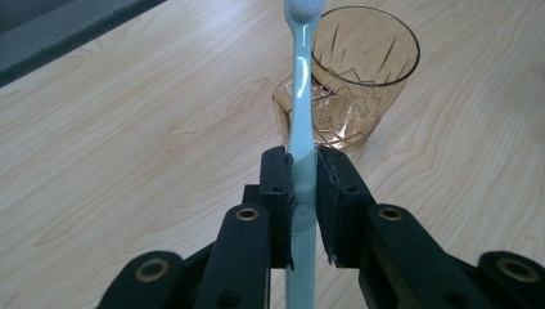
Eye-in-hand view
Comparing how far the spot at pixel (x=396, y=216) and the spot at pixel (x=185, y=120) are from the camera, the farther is the spot at pixel (x=185, y=120).
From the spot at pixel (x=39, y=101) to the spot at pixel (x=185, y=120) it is 0.157 m.
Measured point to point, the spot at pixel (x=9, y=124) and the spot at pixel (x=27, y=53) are 1.163 m apart.
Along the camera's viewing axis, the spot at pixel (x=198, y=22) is 0.344 m out.
